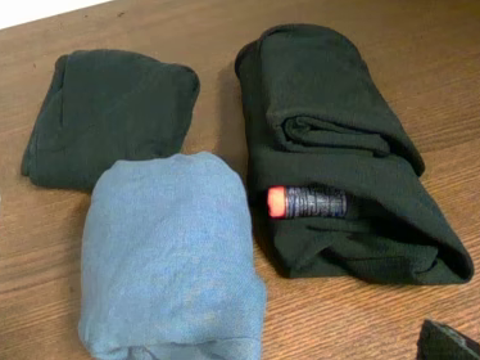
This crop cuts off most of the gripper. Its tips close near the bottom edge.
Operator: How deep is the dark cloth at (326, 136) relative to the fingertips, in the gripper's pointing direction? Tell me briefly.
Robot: Close to 0.18 metres.
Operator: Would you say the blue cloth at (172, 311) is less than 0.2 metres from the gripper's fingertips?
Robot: yes
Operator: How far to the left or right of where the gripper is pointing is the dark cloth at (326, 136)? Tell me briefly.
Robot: About 0.09 metres to the right.
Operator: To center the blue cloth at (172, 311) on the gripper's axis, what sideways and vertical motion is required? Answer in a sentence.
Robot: It's 0.01 metres to the left and 0.05 metres down.
